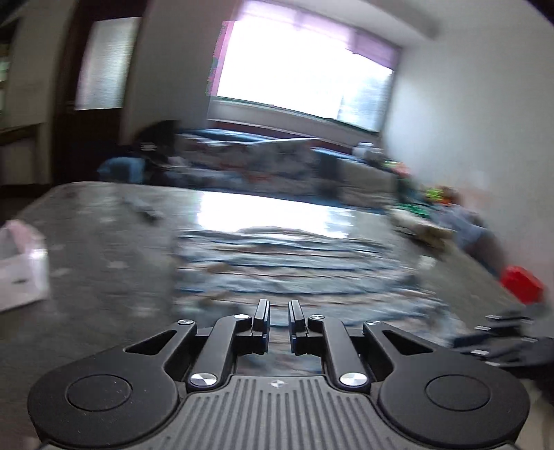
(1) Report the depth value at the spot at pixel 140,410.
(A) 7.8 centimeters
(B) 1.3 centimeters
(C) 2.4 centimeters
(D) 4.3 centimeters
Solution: (D)
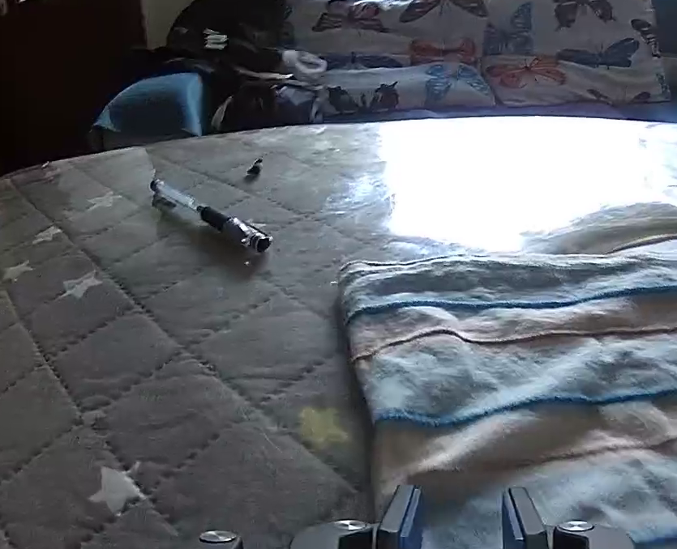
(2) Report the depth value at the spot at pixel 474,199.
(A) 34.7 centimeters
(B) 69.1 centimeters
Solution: (A)
